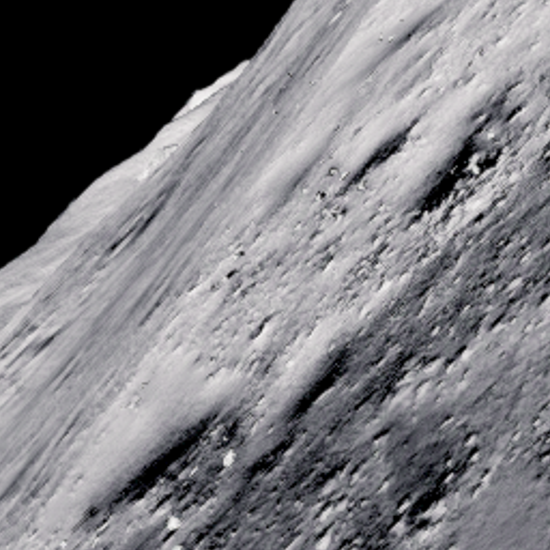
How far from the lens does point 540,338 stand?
6.28 feet

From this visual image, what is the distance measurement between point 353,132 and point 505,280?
3.22 meters

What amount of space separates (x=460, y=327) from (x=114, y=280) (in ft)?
51.4

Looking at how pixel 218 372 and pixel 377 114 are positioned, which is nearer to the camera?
pixel 218 372

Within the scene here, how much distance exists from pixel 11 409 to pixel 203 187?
685 cm

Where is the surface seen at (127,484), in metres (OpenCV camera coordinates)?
(-0.82, 1.24, 4.31)

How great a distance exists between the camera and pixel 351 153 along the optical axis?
513 cm

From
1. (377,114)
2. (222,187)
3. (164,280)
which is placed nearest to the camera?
(377,114)

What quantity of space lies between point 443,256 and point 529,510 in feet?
6.17

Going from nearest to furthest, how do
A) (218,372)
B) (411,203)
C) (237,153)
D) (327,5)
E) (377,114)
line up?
(411,203)
(218,372)
(377,114)
(237,153)
(327,5)

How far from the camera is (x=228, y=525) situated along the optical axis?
9.35ft

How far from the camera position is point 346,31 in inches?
344

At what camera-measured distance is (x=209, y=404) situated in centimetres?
415

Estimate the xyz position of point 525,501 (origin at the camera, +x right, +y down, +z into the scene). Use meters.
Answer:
(0.56, 0.51, 1.45)

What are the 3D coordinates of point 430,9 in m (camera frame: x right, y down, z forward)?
(1.43, -2.41, 6.14)

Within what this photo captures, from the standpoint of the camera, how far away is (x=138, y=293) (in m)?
10.1

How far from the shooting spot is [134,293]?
10583 mm

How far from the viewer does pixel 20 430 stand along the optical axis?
11.0 meters

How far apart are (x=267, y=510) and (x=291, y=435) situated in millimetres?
465

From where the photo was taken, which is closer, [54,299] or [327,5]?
[327,5]

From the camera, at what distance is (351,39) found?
7555mm

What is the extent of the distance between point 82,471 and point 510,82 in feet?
12.5

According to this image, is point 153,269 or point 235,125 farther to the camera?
point 235,125
